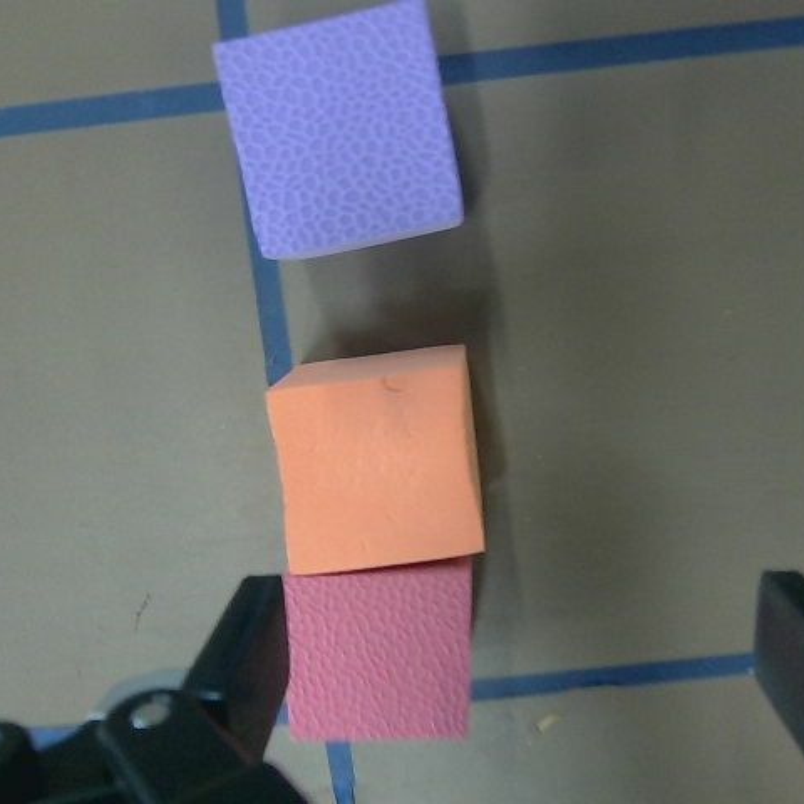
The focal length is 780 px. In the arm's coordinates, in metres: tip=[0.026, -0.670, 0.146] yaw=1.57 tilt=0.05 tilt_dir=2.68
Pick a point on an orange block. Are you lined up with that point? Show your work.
Orange block: pixel (374, 431)
Spot straight below the gripper: (495, 442)
Gap right in the image ≈ -0.038 m
Gap up in the image ≈ 0.017 m
Image right, in the arm's axes = (cos(yaw), sin(yaw)) = (cos(1.57), sin(1.57)) = (0.001, 1.000)
Image up, in the arm's axes = (-sin(yaw), cos(yaw)) = (-1.000, 0.001)
Move = gap right × image right + gap up × image up = -0.038 × (0.001, 1.000) + 0.017 × (-1.000, 0.001) = (-0.017, -0.038) m
Target = tip + move = (0.026, -0.670) + (-0.017, -0.038) = (0.009, -0.708) m
Length of the move = √((-0.017)² + (-0.038)²) = 0.042 m
Lined up (within 0.02 m)? 0.042 ≥ 0.02, so no
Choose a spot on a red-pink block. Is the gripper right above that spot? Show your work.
Red-pink block: pixel (377, 635)
Spot straight below the gripper: (495, 442)
Gap right in the image ≈ -0.039 m
Gap up in the image ≈ -0.050 m
Image right, in the arm's axes = (cos(yaw), sin(yaw)) = (cos(1.57), sin(1.57)) = (0.001, 1.000)
Image up, in the arm's axes = (-sin(yaw), cos(yaw)) = (-1.000, 0.001)
Move = gap right × image right + gap up × image up = -0.039 × (0.001, 1.000) + (-0.050) × (-1.000, 0.001) = (0.050, -0.039) m
Target = tip + move = (0.026, -0.670) + (0.050, -0.039) = (0.076, -0.709) m
Length of the move = √(0.050² + (-0.039)²) = 0.063 m
Lined up (within 0.02 m)? 0.063 ≥ 0.02, so no
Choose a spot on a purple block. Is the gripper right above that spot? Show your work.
Purple block: pixel (337, 113)
Spot straight below the gripper: (495, 442)
Gap right in the image ≈ -0.044 m
Gap up in the image ≈ 0.107 m
Image right, in the arm's axes = (cos(yaw), sin(yaw)) = (cos(1.57), sin(1.57)) = (0.001, 1.000)
Image up, in the arm's axes = (-sin(yaw), cos(yaw)) = (-1.000, 0.001)
Move = gap right × image right + gap up × image up = -0.044 × (0.001, 1.000) + 0.107 × (-1.000, 0.001) = (-0.107, -0.044) m
Target = tip + move = (0.026, -0.670) + (-0.107, -0.044) = (-0.081, -0.714) m
Length of the move = √((-0.107)² + (-0.044)²) = 0.116 m
Lined up (within 0.02 m)? 0.116 ≥ 0.02, so no
